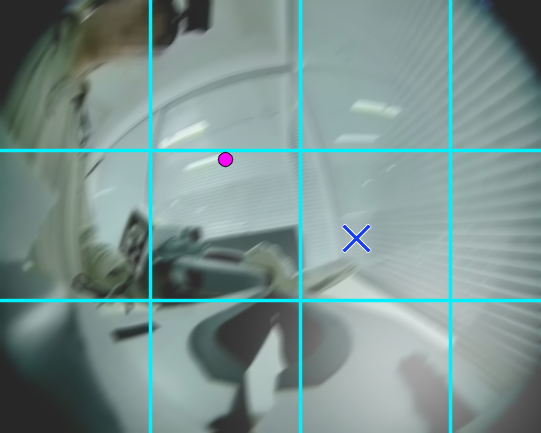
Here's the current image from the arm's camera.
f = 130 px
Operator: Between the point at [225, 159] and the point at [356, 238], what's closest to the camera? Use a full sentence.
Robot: Checking the point at [225, 159] against the point at [356, 238], the one with less depth is the point at [356, 238].
